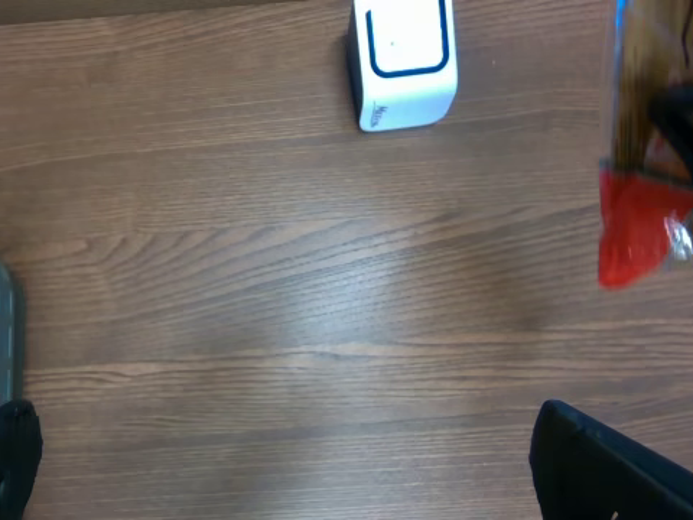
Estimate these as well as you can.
Depth aside, aligning with the small white box scanner at column 402, row 29 needs a move of 4.4 inches right and 3.0 inches up.
The approach depth from the fingertips to the small white box scanner at column 402, row 29 is about 15.9 inches.
